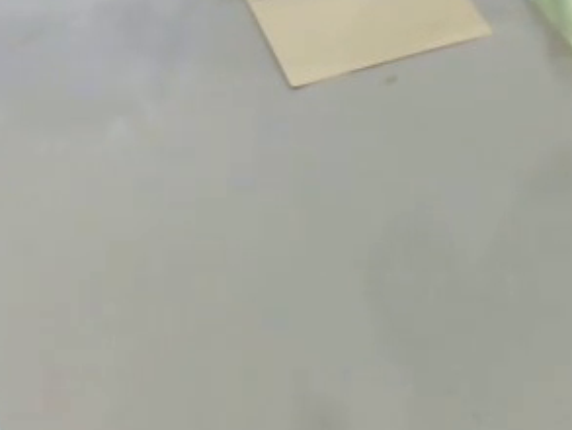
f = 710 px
What's the length of the vector from the surface at (475, 96) to the surface at (12, 204)? (Unit: m) Approx. 0.42 meters.
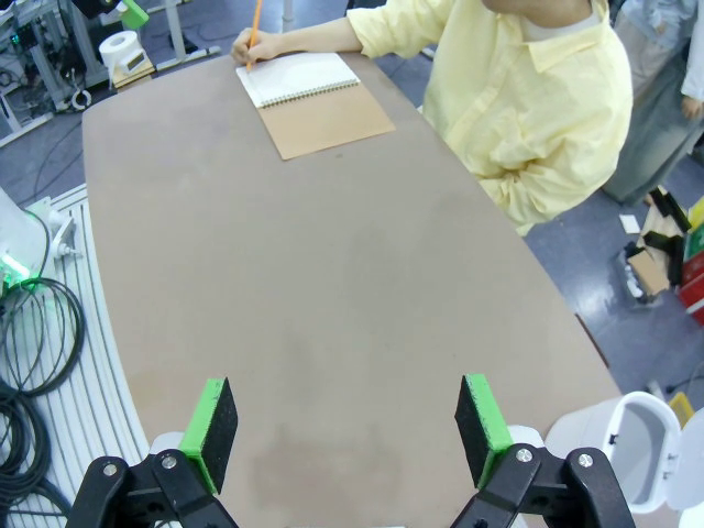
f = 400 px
What's the length of the vector from the surface at (219, 90) to the surface at (343, 13)? (Unit: m) Approx. 2.36 meters.
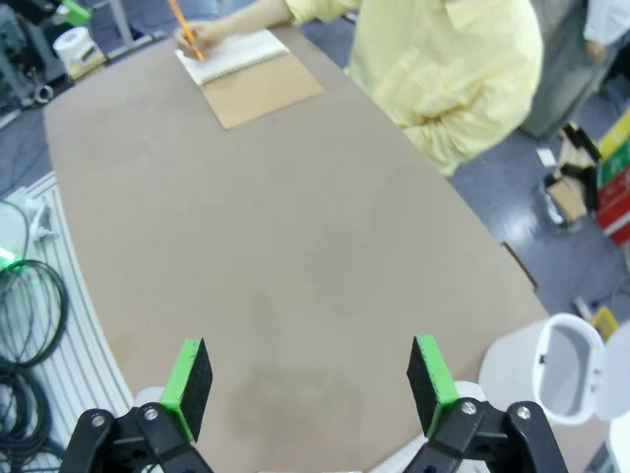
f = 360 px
What's the length of the vector from the surface at (267, 236) to the surface at (449, 140)? (Unit: m) Approx. 0.46 meters.
